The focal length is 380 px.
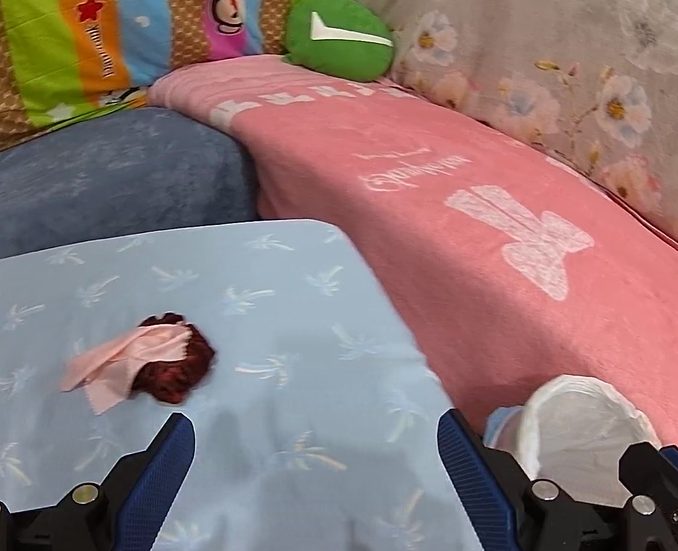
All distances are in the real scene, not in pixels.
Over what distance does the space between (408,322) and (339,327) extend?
18.7 cm

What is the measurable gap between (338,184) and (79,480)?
48.1cm

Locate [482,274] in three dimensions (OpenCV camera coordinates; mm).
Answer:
(171, -4, 428)

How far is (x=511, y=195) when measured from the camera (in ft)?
1.972

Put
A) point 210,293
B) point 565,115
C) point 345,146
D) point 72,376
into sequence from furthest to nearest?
point 565,115 → point 345,146 → point 210,293 → point 72,376

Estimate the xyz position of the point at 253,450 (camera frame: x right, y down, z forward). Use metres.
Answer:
(-0.063, 0.130, 0.253)

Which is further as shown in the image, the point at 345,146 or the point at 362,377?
the point at 345,146

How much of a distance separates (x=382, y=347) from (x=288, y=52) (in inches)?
41.86

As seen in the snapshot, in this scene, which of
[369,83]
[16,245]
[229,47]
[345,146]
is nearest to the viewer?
[16,245]

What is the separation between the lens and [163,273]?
37.3 cm

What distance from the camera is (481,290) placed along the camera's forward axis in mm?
430

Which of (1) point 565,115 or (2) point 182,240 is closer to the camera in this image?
(2) point 182,240

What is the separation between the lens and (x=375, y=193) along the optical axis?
50.8 centimetres

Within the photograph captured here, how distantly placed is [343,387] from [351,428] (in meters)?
0.040

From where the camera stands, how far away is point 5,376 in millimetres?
236

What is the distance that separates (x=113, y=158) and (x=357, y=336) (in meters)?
0.569

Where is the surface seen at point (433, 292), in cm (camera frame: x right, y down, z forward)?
(12.3, 2.0, 47.8)

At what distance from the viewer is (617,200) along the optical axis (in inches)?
31.28

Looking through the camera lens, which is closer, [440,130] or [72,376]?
[72,376]

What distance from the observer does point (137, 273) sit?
1.201ft

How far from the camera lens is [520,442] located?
10.81 inches

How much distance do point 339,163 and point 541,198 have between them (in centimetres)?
38.9

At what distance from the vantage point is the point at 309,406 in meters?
0.292
